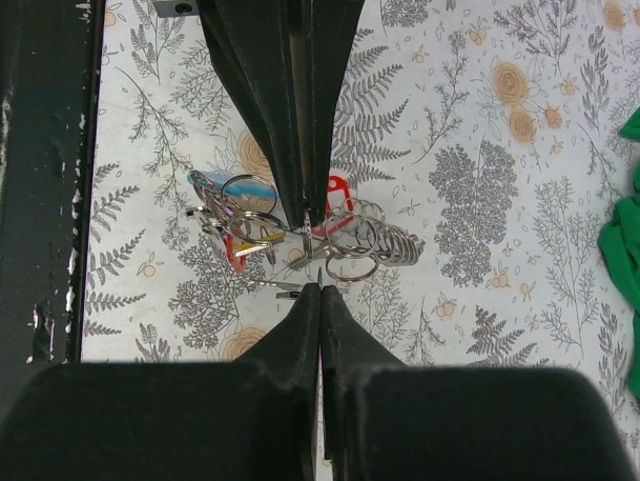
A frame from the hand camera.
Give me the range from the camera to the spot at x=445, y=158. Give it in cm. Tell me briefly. The camera is 34.5 cm from the spot at x=445, y=158.
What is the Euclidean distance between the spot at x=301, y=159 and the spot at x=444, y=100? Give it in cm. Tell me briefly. It comes to 25.9 cm.
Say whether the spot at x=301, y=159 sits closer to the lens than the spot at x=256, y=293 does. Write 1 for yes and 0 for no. 1
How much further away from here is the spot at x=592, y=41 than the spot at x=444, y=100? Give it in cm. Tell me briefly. Depth difference is 5.4 cm.
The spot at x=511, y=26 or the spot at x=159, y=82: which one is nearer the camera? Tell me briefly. It's the spot at x=159, y=82.
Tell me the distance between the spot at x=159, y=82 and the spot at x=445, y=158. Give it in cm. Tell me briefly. approx 22.8 cm
